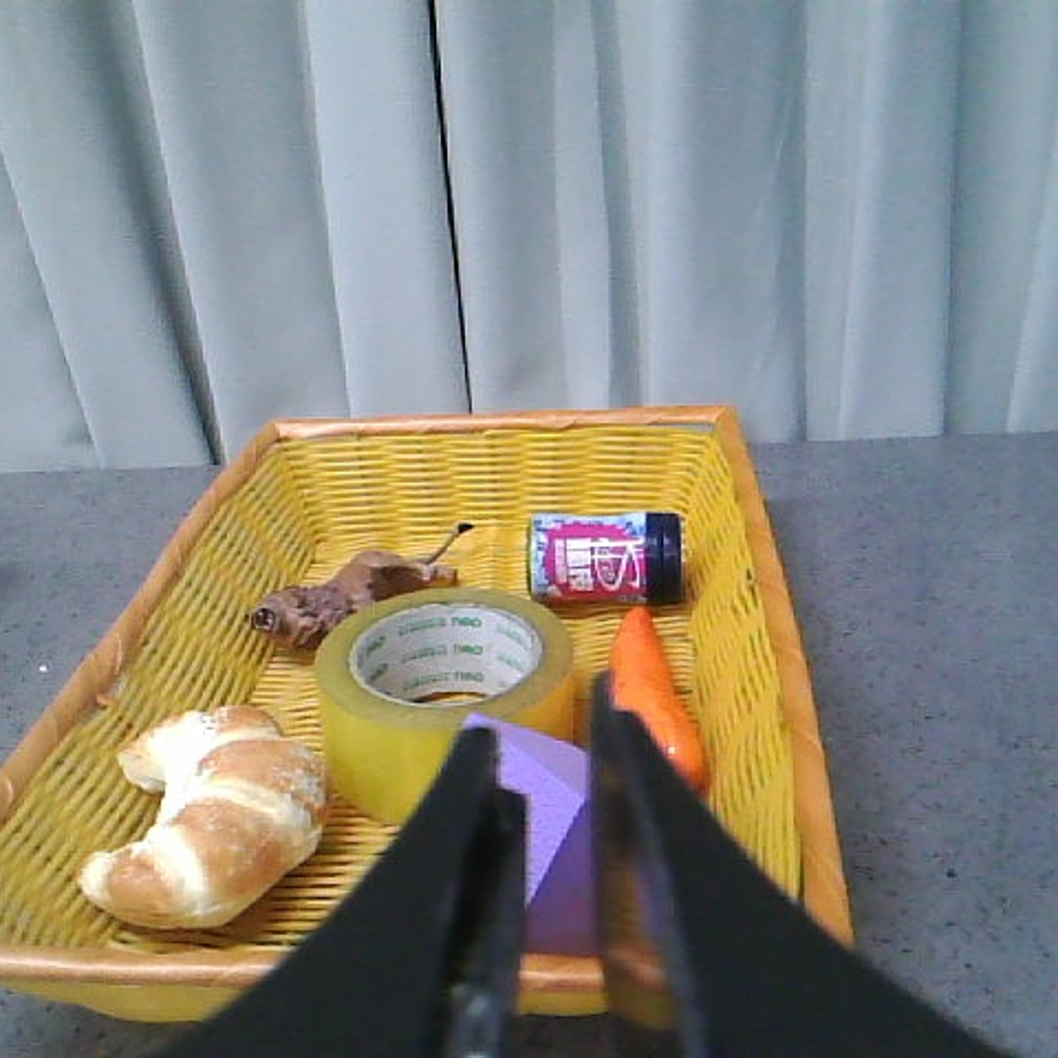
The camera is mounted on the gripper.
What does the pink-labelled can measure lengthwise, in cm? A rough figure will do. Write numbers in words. Eight centimetres
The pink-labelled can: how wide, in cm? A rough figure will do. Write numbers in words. Four centimetres
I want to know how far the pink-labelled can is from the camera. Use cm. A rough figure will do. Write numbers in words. Fifty-five centimetres
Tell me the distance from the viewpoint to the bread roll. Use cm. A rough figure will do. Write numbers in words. Thirty-nine centimetres
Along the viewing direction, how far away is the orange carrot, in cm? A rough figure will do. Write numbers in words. Forty-six centimetres
